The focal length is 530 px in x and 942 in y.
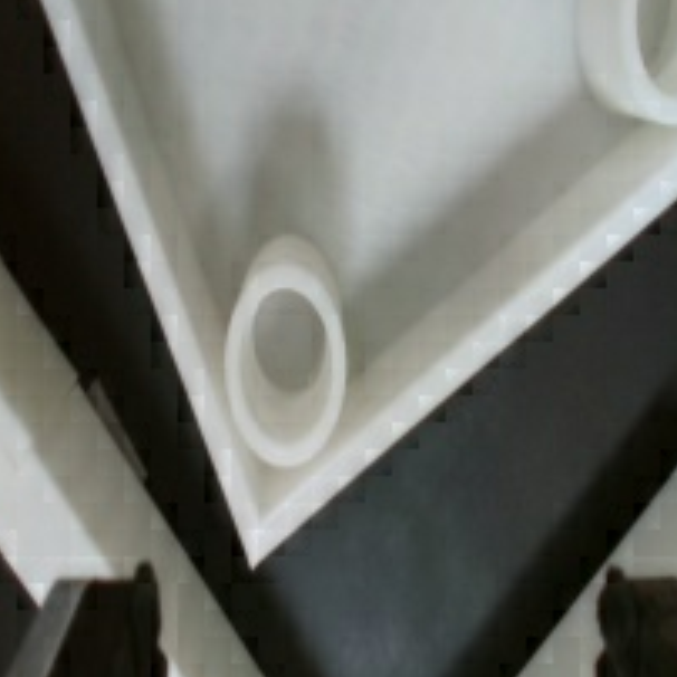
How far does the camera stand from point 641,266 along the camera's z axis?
169 mm

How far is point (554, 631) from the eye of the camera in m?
0.19

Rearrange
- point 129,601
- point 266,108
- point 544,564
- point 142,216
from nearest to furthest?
point 129,601
point 142,216
point 266,108
point 544,564

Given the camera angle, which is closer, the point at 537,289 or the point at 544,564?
the point at 537,289

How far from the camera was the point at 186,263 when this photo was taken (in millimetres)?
150

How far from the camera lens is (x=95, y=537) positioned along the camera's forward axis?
0.486 ft

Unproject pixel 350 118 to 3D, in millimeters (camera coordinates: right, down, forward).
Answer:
(3, -36, 156)

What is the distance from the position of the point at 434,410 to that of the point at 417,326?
0.02 m

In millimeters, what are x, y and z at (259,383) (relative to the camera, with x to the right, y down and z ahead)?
(-23, 8, 158)

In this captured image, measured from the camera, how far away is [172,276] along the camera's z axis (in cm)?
13.6

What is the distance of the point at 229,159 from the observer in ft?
0.51

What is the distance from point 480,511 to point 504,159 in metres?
0.07

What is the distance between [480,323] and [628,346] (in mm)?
65

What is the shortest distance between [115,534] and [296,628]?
63 mm

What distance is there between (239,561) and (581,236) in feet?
0.40

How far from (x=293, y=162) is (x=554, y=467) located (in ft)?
0.34

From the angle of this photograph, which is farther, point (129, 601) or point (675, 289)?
point (675, 289)

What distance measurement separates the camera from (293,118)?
0.15m

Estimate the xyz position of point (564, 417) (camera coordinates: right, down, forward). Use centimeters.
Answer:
(7.5, 1.5, 17.6)

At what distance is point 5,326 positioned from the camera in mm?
151

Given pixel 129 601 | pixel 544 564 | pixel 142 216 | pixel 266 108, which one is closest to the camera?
pixel 129 601

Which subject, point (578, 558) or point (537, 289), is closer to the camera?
point (537, 289)

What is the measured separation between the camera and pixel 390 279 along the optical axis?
0.540 ft
